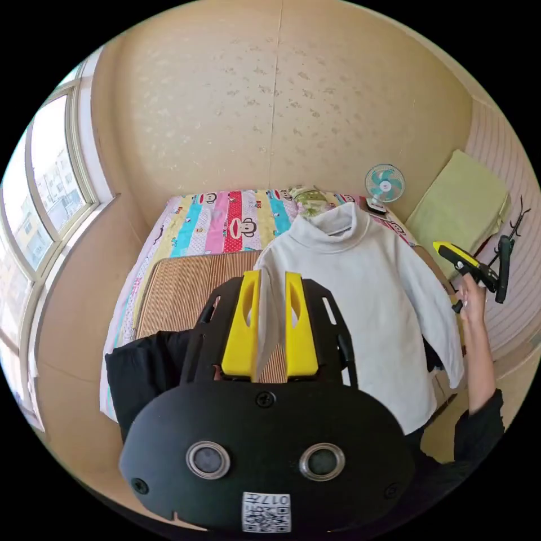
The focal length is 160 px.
Report the point-to-point distance between the spot at (287,185) and the spot at (238,254). Answer in inches. Reply in plain English.
Straight-line distance, the spot at (287,185) to the spot at (238,254): 39.9 inches.
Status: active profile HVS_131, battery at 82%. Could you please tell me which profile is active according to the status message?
The active profile is HVS_131.
From the camera's point of view, is the bed seen at (169,282) more than 72 inches away? (Y/N)
N
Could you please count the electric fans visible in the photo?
One fan.
Depth to the spot at (173,159), please. Answer in inches. Use a full sentence.
From the viewpoint of this photo, the spot at (173,159) is 42.6 inches away.
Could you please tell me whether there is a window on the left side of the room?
Yes, there is.
Please determine how far apart the spot at (353,187) and the bed seen at (169,282) are. Answer in inches. Use a full sentence.
A straight line from the spot at (353,187) to the bed seen at (169,282) would be 75.9 inches long.
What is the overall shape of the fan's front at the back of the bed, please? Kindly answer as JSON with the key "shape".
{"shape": "round"}
